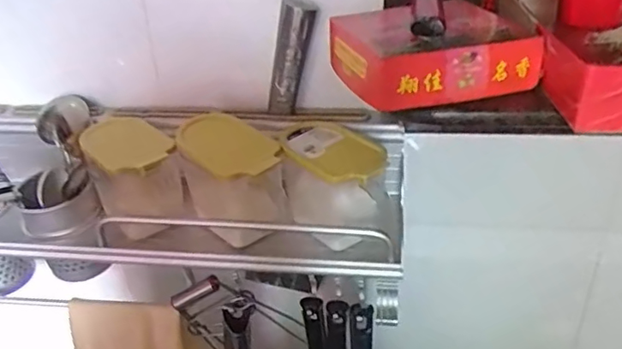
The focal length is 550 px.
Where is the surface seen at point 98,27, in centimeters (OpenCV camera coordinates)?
(-21.8, -15.0, 56.8)

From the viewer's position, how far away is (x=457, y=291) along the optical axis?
658mm

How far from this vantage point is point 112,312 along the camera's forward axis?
55.4cm

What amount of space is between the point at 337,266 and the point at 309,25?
208mm

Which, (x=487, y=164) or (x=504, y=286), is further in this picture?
(x=504, y=286)

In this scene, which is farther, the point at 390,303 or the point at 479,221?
the point at 479,221

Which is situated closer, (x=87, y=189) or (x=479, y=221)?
(x=87, y=189)

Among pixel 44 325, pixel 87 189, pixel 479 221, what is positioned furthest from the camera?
pixel 44 325

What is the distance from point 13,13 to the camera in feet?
1.84

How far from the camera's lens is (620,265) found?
0.60m

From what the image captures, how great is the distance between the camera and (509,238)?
0.61m

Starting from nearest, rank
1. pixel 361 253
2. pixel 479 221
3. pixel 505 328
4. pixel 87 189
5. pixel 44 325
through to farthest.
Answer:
1. pixel 361 253
2. pixel 87 189
3. pixel 479 221
4. pixel 505 328
5. pixel 44 325

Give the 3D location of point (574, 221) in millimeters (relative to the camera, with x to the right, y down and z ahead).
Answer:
(278, 50, 585)

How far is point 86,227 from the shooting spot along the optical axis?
532 mm

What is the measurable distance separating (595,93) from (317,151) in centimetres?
22.8

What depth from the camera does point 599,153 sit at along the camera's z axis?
1.761 ft

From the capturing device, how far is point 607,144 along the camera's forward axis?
53.0cm

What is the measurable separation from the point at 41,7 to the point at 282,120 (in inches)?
10.48

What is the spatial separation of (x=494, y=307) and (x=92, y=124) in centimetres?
49.3

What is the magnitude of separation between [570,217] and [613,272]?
91 millimetres

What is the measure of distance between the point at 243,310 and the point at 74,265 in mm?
179

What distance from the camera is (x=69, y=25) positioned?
1.869 feet

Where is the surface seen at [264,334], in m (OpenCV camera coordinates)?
(-0.053, 0.181, 0.626)
